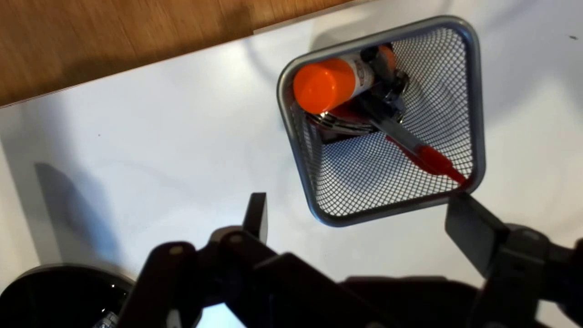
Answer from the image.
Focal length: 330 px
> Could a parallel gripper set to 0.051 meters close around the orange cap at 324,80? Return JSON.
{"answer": true}
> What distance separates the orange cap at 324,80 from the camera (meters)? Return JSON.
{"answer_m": 0.17}
